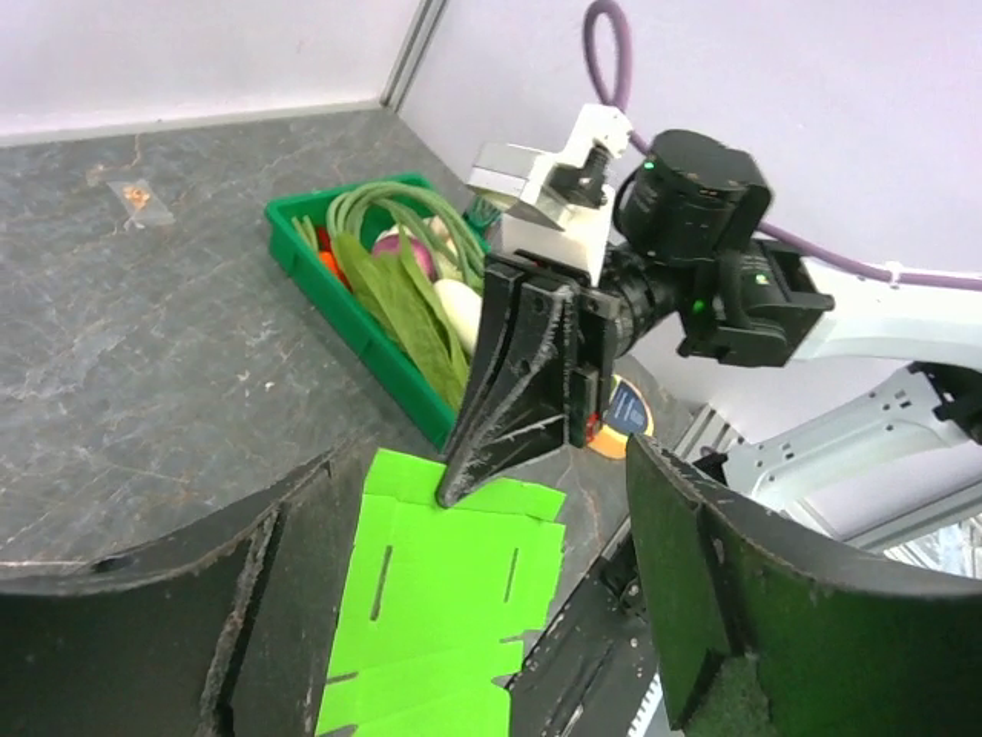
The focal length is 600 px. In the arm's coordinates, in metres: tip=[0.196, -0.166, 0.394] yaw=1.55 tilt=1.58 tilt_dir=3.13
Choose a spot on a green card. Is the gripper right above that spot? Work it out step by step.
Green card: at (438, 616)
Going straight down, the gripper lands at: (235, 728)
Gap right in the image ~ 0.063 m
Gap up in the image ~ 0.026 m
Image right, in the arm's axes = (cos(yaw), sin(yaw)) = (cos(1.55), sin(1.55)) = (0.021, 1.000)
Image up, in the arm's axes = (-sin(yaw), cos(yaw)) = (-1.000, 0.021)
Move = gap right * image right + gap up * image up = 0.063 * (0.021, 1.000) + 0.026 * (-1.000, 0.021) = (-0.025, 0.064) m
Target = tip + move = (0.196, -0.166) + (-0.025, 0.064) = (0.171, -0.102) m
Distance to move = sqrt((-0.025)**2 + 0.064**2) = 0.069 m
Lined up (within 0.02 m)? 0.069 >= 0.02, so no
